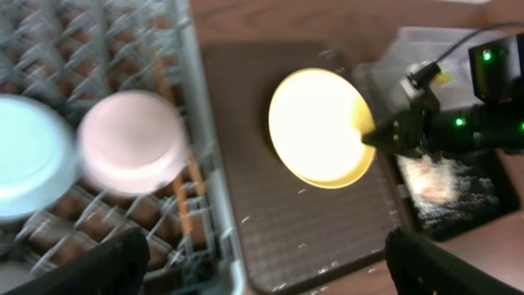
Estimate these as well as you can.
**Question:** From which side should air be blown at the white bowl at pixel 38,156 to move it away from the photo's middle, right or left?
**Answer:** right

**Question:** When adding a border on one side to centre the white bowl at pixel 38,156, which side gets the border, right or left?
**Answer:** left

